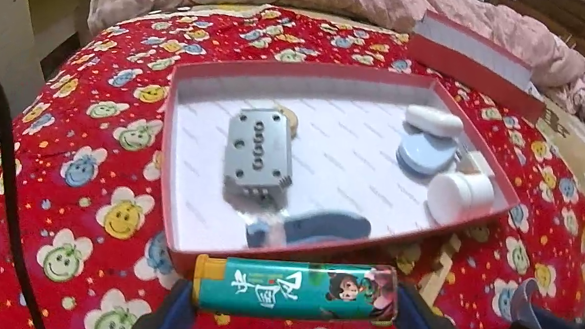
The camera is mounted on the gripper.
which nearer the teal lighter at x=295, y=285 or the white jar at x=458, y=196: teal lighter
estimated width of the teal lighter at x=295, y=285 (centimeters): 2.1
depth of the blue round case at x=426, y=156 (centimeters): 24.0
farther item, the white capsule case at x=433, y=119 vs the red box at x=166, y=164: white capsule case
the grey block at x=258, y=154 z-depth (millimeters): 194
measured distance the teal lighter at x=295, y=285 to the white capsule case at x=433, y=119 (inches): 8.6
